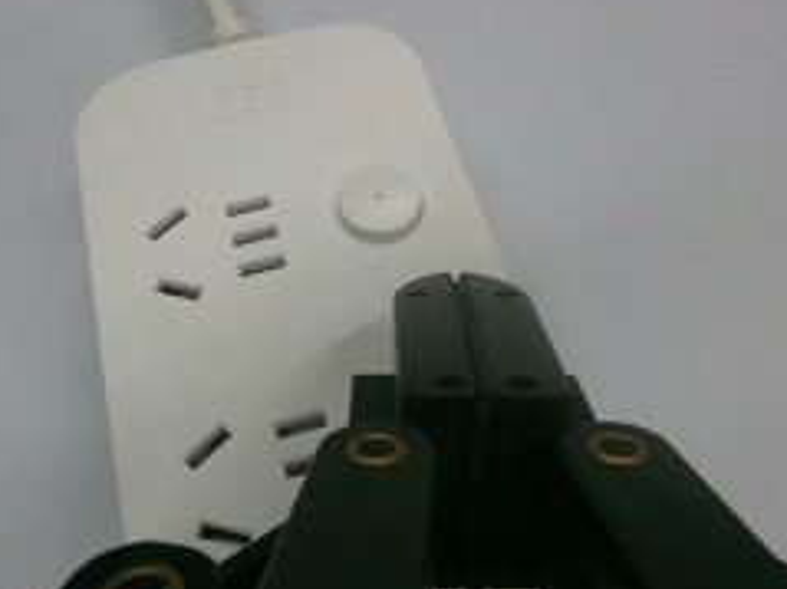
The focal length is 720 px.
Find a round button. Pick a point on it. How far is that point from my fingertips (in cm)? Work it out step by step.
Where the fingertips would meet: at (472, 388), depth ~ 11.2 cm
Round button: at (380, 199), depth ~ 12.6 cm
Forward = object depth - fingertip depth = 12.6 - 11.2 = 1.4 cm
Right of the fingertips ~ -1.5 cm
Down from the fingertips ~ -3.3 cm
Distance = sqrt(forward**2 + right**2 + down**2) = sqrt(1.4**2 + (-1.5)**2 + (-3.3)**2) = 3.9 cm
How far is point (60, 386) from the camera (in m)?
0.150
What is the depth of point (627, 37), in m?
0.188
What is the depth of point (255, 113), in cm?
13.7
